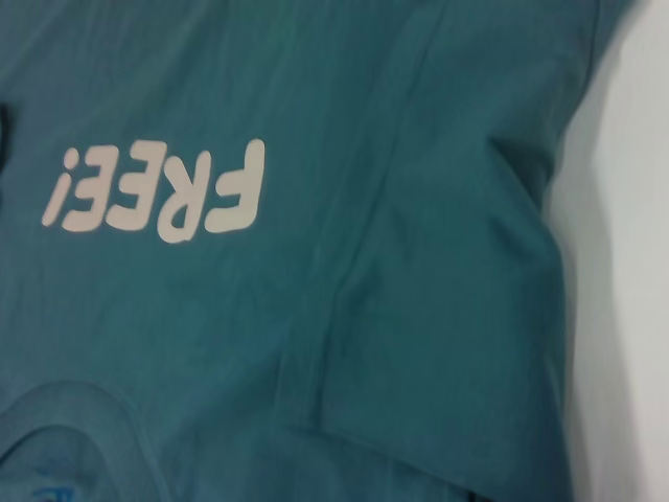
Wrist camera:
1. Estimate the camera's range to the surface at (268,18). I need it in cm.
Its depth is about 35cm.
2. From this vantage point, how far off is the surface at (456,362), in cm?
About 23cm.
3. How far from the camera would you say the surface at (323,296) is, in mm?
The depth is 274mm.
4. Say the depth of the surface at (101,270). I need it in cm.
About 36cm from the camera.
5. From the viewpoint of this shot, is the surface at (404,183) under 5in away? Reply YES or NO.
NO
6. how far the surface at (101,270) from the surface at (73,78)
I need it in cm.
About 15cm, straight-line.
